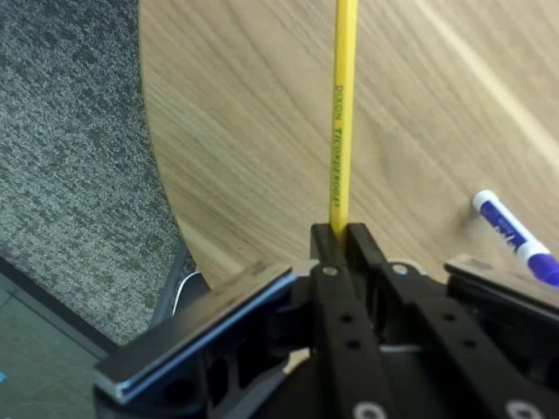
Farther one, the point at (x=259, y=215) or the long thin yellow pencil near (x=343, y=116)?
the point at (x=259, y=215)
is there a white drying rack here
no
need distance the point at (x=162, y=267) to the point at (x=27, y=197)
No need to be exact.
0.41 m
